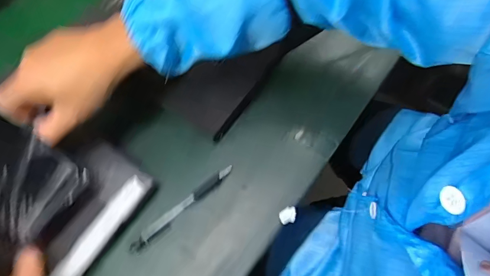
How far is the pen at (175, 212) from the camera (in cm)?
43.3
